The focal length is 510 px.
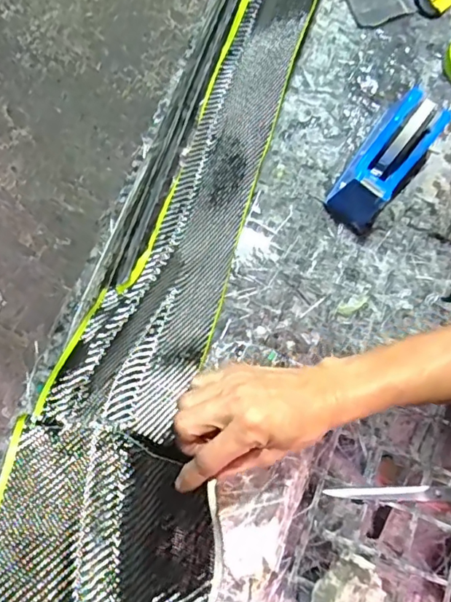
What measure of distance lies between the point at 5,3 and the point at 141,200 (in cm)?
146.5

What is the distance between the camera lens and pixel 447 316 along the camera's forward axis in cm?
64.8

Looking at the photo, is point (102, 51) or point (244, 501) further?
point (102, 51)

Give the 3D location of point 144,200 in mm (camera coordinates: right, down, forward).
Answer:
(-90, -111, 554)

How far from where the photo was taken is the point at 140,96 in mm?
1524

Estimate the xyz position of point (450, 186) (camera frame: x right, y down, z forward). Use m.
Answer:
(0.293, -0.151, 0.673)

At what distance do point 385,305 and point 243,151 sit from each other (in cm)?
25.7

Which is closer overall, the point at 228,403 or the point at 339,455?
the point at 228,403

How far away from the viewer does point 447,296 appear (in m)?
0.65

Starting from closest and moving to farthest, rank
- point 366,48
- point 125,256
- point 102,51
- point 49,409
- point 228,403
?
point 228,403, point 49,409, point 125,256, point 366,48, point 102,51

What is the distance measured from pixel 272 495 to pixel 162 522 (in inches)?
4.59

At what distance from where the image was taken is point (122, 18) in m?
1.55

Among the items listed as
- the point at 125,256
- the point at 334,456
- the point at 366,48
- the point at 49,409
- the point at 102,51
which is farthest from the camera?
the point at 102,51

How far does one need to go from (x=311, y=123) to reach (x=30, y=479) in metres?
0.54

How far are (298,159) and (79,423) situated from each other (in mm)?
433

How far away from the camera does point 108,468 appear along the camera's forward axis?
1.465 ft

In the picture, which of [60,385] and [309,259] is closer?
[60,385]

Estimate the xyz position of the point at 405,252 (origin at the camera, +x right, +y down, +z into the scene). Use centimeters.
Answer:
(22.8, -6.2, 65.6)

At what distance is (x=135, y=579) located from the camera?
1.306 ft

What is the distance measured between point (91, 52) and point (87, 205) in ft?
1.64

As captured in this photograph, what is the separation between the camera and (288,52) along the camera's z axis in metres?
0.60

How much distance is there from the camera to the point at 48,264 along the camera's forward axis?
1420 millimetres

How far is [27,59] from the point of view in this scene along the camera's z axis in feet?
5.06
